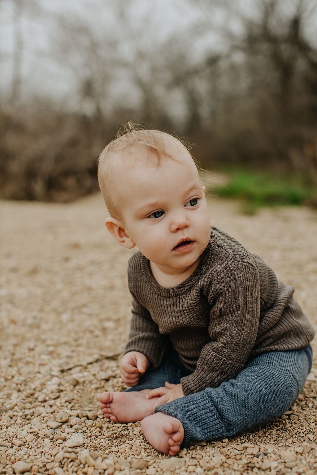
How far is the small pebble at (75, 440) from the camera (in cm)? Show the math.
Endpoints: (65, 442), (84, 442)
Real span ≈ 2.1 cm
Apparent span = 84 - 65 = 19 px
Focal length ≈ 790 px
Distance = focal length * real span / apparent span = 790 * 2.1 / 19 = 87.3 cm
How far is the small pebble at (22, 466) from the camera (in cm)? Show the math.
Endpoints: (11, 466), (31, 466)
Real span ≈ 2.1 cm
Apparent span = 31 - 11 = 20 px
Distance = focal length * real span / apparent span = 790 * 2.1 / 20 = 83.0 cm
